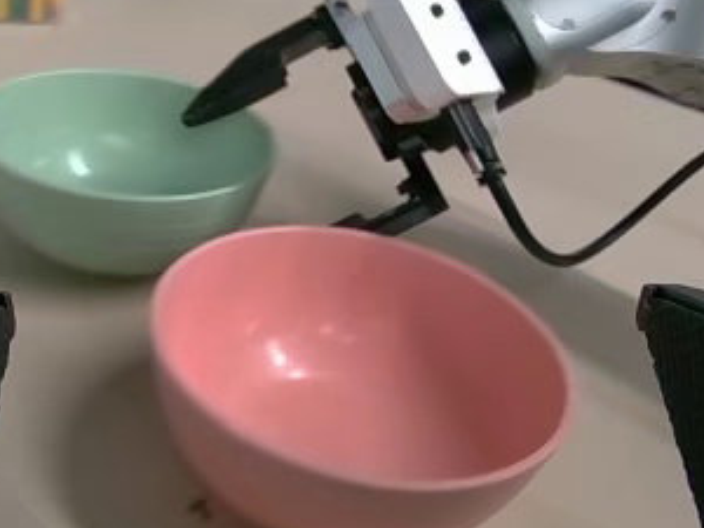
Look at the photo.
Operator: how far the spot at pixel x=219, y=109 from the spot at pixel x=393, y=34
I need it in cm.
Robot: About 9cm.
Operator: Depth-wise, the spot at pixel x=233, y=339 or the spot at pixel x=332, y=41: which comes first?
Robot: The spot at pixel x=233, y=339.
Operator: please estimate depth for the spot at pixel x=329, y=526
I need it in cm.
Robot: About 26cm.
Operator: Depth estimate for the spot at pixel x=486, y=109, please. I need it in cm.
Robot: About 38cm.
Operator: Looking at this photo, would you say the spot at pixel x=393, y=34 is nearer to the camera than the spot at pixel x=212, y=174? Yes or no?
Robot: Yes.
